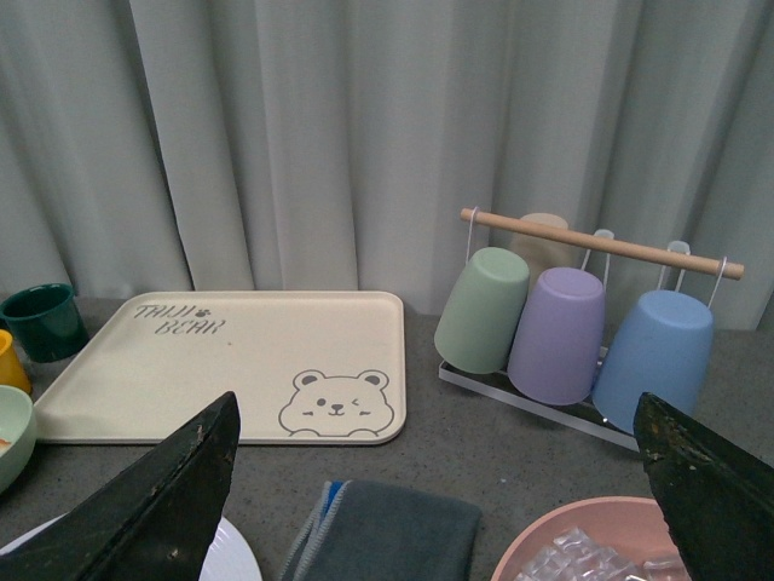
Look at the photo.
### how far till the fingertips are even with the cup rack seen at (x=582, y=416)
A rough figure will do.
27 cm.

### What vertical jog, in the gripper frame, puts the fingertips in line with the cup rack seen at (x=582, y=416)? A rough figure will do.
Down: 27 cm.

